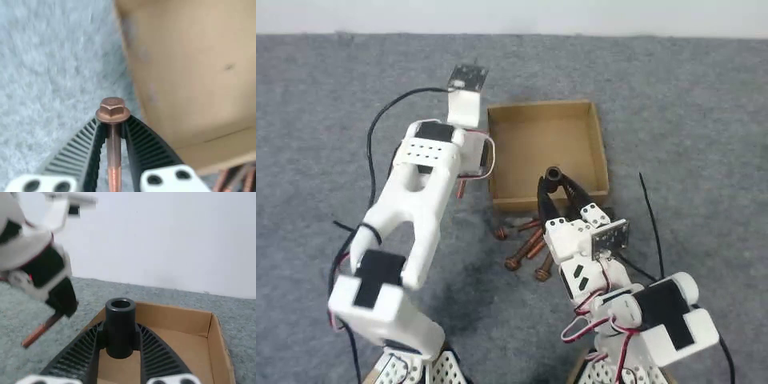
Input: Depth to the black sleeve near (120, 316), please. I need it in inches. Roughly is fine.
Output: 4 in.
Input: Is the spot at pixel (90, 351) less than 2 in out from the lens?
Output: No.
Input: distance from camera to the spot at pixel (90, 248) in inches? Roughly is fine.
Output: 19 in.
Input: Using depth, how far is the black sleeve near (120, 316) from the spot at pixel (90, 351) in inches? Roughly is fine.
Output: 1 in.
